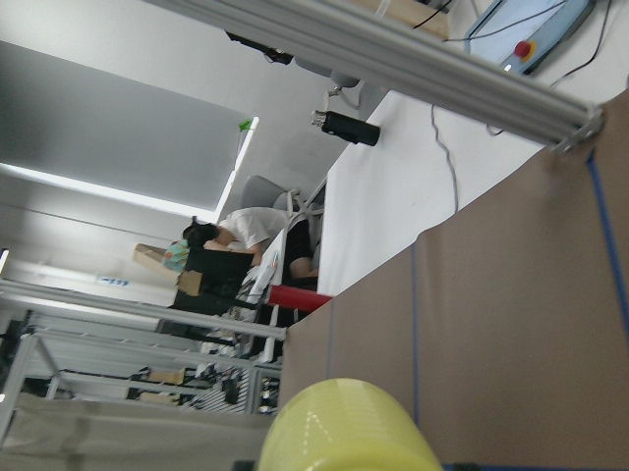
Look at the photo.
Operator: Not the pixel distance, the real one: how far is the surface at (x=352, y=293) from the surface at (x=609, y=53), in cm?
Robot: About 71.6 cm apart.
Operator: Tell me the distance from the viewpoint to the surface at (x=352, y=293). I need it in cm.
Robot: Its depth is about 114.1 cm.
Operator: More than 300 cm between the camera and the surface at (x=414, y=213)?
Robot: no
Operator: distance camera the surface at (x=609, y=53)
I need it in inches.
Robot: It's roughly 27.4 in from the lens.
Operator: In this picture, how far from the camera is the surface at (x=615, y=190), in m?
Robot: Roughly 0.518 m from the viewpoint.
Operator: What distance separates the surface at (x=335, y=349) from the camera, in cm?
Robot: Looks like 116.1 cm.
